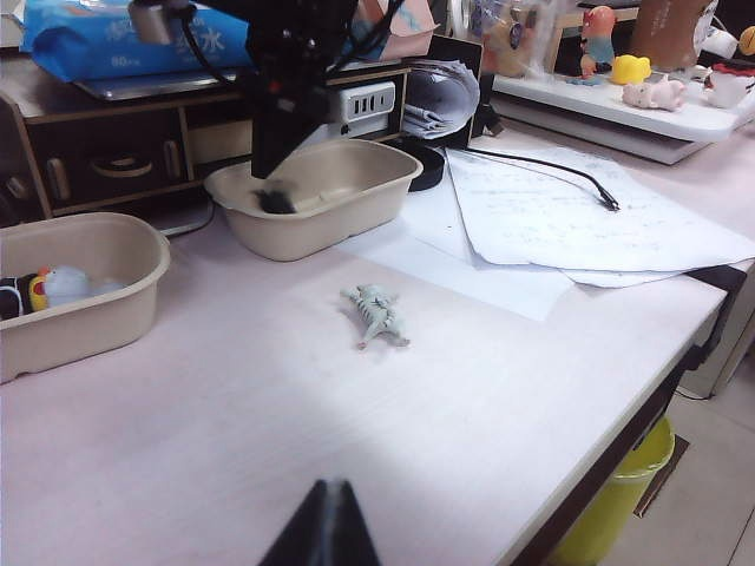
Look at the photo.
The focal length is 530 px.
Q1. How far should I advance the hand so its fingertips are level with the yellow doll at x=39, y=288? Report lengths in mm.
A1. 208

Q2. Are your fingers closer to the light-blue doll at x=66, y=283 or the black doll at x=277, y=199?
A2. light-blue doll

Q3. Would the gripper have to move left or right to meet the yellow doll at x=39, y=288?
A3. left

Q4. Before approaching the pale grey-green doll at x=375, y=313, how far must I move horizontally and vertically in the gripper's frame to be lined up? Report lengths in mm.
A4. 1 to the left / 107 down

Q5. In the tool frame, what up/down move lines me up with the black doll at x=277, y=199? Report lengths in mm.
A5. 89 down

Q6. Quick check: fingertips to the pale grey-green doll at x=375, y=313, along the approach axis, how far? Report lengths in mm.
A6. 234

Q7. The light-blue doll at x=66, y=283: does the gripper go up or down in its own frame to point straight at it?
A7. down

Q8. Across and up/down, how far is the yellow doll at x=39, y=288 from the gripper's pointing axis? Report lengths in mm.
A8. 196 to the left / 75 down

